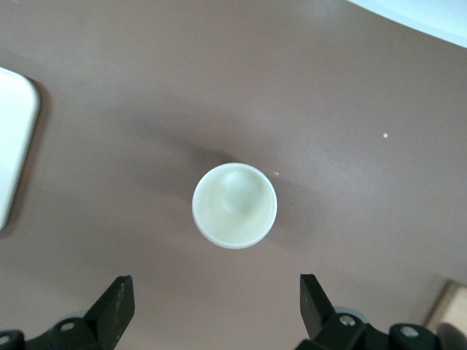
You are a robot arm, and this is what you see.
Q: by how far is the cup above or below the gripper axis in the wrist cam image
A: 7 millimeters up
Q: In gripper-forward terms, how far away is the cup from the tips?
A: 169 millimeters
Q: The gripper must shift which way to line up with the cup, left or right?
A: right
